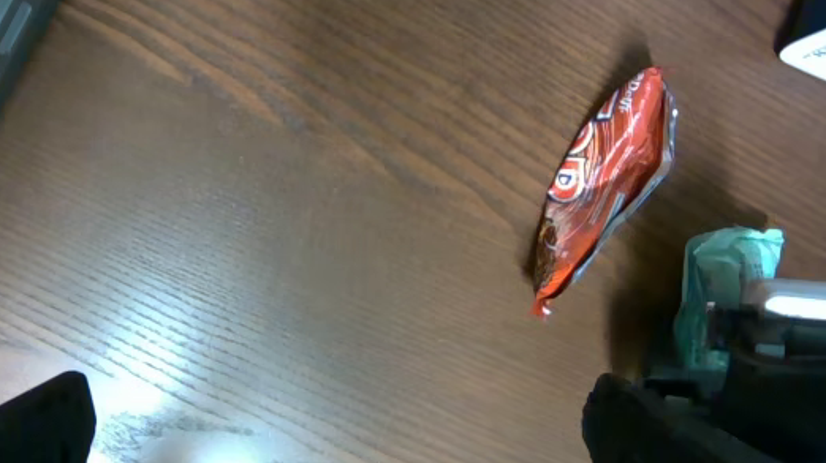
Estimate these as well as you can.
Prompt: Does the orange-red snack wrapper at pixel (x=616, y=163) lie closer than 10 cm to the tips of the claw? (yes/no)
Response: No

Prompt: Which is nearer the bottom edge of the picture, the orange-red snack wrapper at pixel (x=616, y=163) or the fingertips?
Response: The fingertips

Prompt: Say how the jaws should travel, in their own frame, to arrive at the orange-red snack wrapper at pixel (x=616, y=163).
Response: 17.2 cm to the right / 3.4 cm down / 22.8 cm forward

